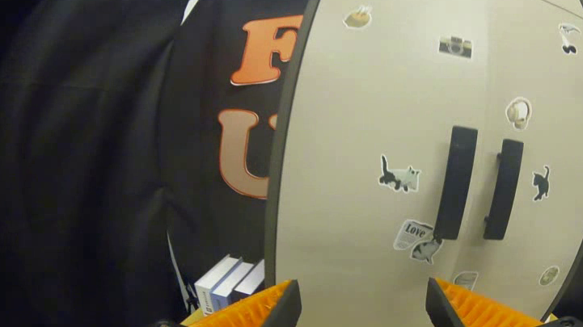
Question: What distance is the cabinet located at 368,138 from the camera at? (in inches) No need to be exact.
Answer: 12 in

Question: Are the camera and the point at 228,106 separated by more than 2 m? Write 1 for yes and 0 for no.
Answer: 0

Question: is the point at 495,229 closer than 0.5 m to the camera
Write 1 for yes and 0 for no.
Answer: 1

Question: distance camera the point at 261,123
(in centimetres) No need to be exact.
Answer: 84 cm

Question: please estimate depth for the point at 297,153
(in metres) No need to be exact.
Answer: 0.34 m

